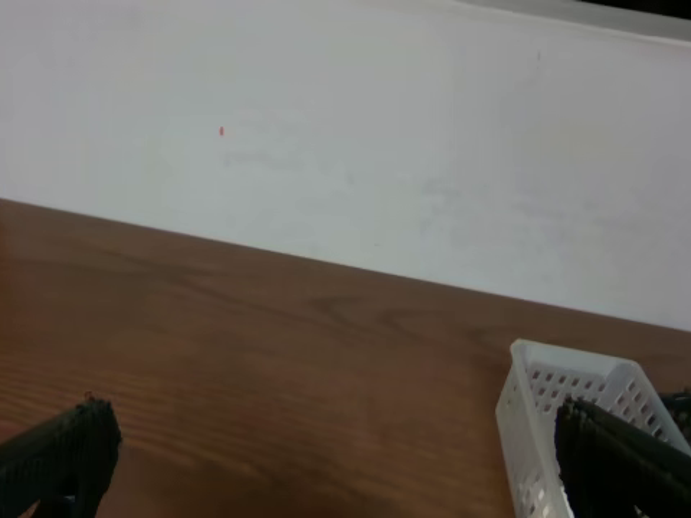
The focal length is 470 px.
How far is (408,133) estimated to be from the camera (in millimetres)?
574

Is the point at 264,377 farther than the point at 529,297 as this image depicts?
No

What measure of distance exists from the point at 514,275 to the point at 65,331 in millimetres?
568

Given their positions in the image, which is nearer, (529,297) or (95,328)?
(95,328)

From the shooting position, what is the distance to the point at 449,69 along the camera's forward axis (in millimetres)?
533

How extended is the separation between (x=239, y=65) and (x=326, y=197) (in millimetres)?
196

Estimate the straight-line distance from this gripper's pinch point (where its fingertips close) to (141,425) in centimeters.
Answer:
38.3

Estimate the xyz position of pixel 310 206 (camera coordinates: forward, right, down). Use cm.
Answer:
(64.3, -4.9, -7.2)

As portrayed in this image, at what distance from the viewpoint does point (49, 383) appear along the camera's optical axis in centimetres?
43.2

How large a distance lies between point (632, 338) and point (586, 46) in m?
0.394

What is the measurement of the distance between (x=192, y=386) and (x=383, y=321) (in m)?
0.246

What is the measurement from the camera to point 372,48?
1.743 feet

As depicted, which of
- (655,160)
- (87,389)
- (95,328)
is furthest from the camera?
(655,160)

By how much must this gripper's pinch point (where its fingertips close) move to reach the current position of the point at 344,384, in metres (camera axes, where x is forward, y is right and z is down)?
(0.401, 0.003, 0.099)

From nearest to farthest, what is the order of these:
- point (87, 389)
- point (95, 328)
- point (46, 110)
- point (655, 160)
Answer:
point (87, 389)
point (95, 328)
point (655, 160)
point (46, 110)

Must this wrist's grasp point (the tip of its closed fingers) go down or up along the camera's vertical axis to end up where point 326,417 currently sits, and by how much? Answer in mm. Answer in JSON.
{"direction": "down", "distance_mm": 121}

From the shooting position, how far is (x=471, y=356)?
56.8cm

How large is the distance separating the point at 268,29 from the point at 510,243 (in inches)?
16.08

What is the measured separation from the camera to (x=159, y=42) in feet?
1.802

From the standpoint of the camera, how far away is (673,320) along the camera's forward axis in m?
0.680

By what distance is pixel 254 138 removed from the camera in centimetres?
60.1

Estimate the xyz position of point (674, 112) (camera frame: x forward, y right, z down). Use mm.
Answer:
(529, 368, -164)

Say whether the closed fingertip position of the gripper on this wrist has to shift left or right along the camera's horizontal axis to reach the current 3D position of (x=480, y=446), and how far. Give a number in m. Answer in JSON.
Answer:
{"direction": "right", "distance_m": 0.135}

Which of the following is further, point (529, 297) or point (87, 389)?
point (529, 297)

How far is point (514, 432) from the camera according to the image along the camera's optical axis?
430mm

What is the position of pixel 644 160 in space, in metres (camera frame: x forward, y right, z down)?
(0.559, 0.353, -0.117)

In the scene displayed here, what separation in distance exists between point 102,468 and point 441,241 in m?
0.589
